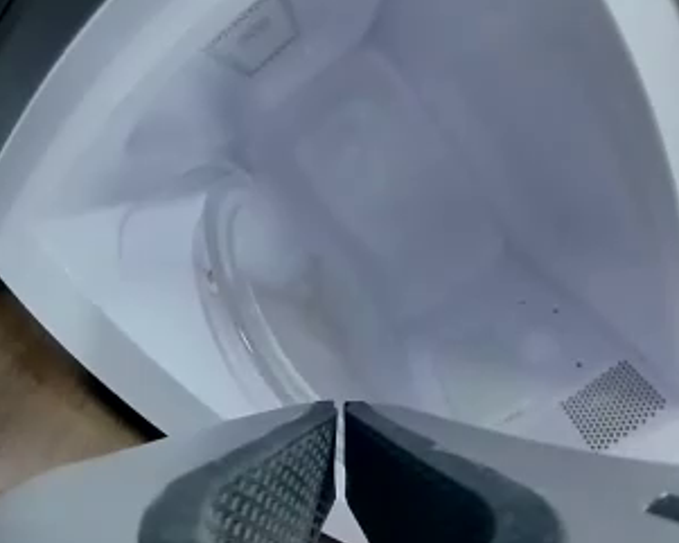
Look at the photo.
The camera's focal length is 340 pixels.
[request] The spot at pixel x=596, y=411 and the spot at pixel x=416, y=334: which of them is farther from the lens? Answer in a sentence.
[reply] The spot at pixel x=416, y=334 is farther.
[request] Along the viewing direction, how far away is the spot at pixel x=400, y=255? Tell me briefly.
[reply] 38.2 centimeters.
[request] The spot at pixel x=364, y=185 and the spot at pixel x=98, y=282: which one is nearer to the camera? Answer in a sentence.
[reply] It's the spot at pixel x=98, y=282.
